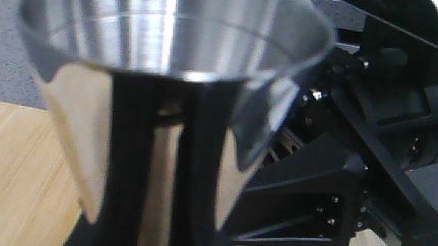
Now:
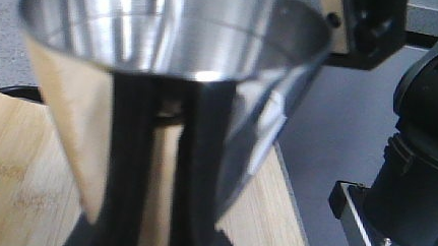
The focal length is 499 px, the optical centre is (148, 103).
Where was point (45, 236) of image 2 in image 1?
out of view
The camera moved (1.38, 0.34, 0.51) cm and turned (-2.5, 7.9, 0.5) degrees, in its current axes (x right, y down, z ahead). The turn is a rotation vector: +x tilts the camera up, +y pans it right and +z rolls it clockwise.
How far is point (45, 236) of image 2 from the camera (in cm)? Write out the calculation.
Match in image 1: out of view, so can't triangulate
Depth ~ 21.8 cm
